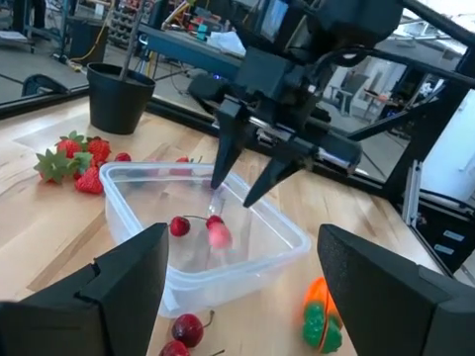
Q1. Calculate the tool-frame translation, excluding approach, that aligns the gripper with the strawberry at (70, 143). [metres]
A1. left 0.197 metres; down 0.040 metres

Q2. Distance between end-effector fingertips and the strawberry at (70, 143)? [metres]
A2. ~0.364 metres

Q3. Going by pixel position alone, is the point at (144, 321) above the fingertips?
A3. no

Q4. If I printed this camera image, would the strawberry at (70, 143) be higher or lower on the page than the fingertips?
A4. higher

